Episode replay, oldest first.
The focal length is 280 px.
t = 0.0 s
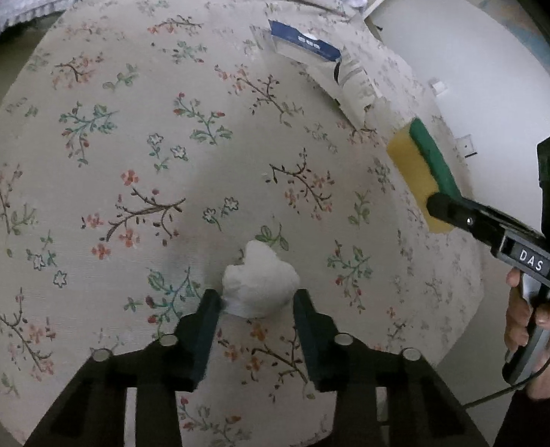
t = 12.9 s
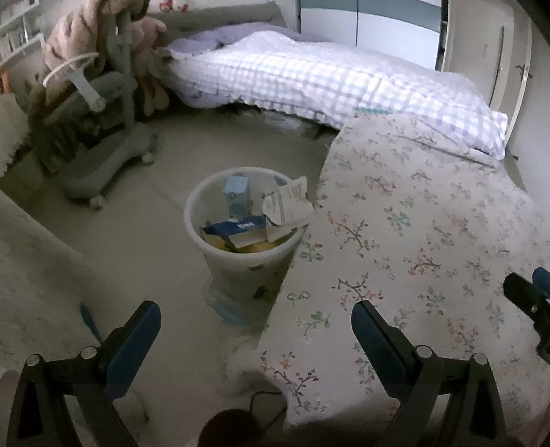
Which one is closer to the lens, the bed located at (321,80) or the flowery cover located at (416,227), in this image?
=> The flowery cover.
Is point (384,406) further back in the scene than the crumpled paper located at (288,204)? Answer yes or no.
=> No.
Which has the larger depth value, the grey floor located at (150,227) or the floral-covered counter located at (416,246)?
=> The grey floor.
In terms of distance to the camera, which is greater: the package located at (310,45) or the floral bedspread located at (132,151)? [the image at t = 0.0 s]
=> The package.
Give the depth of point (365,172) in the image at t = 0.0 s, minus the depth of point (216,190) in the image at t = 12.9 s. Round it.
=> -20 cm.
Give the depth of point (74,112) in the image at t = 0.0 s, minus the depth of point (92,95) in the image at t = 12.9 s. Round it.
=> -46 cm.
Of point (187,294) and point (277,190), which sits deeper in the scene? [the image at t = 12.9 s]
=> Point (187,294).
